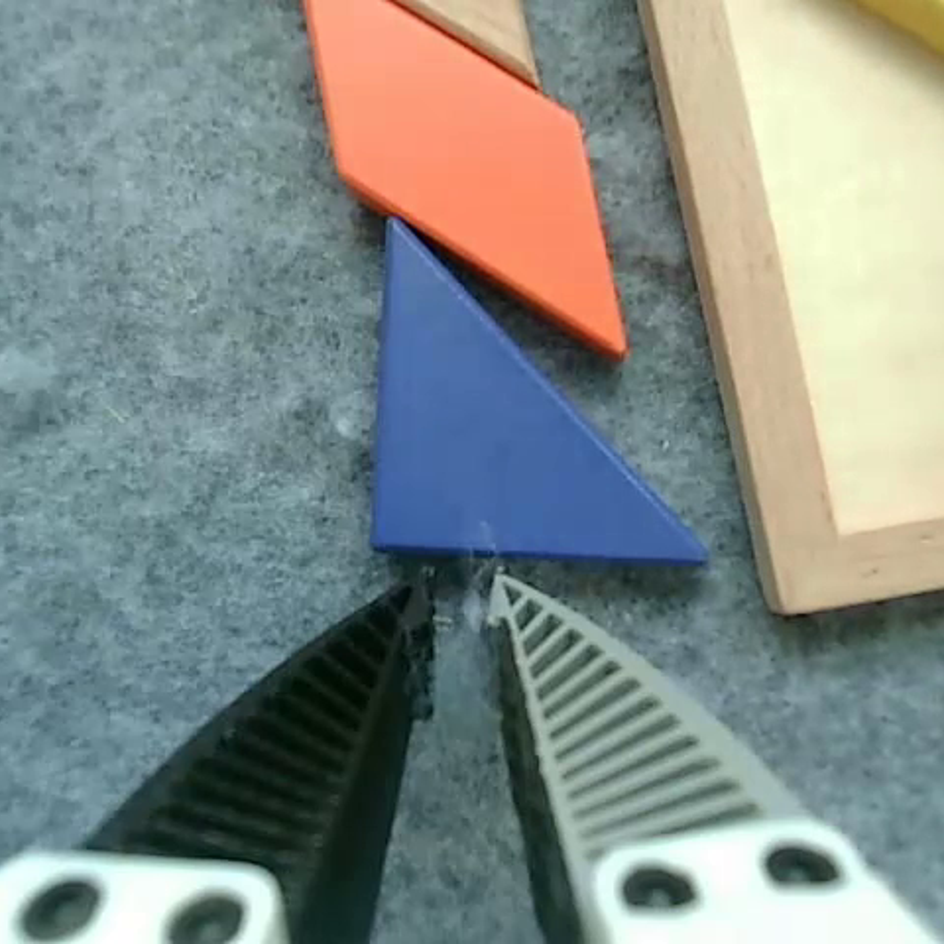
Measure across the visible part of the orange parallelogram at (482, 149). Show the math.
Physical span ≈ 2.5 cm
Edge pixels: (428, 235), (524, 84)
Span in pixels = sqrt((524 - 428)^2 + (235 - 84)^2) = 179 px
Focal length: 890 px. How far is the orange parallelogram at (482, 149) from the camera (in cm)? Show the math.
Depth = focal length * physical span / span in pixels = 890 * 2.5 / 179 = 12.4 cm
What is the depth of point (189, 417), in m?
0.135
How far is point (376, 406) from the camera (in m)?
0.133
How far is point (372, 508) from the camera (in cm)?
12.4
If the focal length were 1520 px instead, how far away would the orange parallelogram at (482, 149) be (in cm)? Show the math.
Depth = focal length * physical span / span in pixels = 1520 * 2.5 / 179 = 21.2 cm
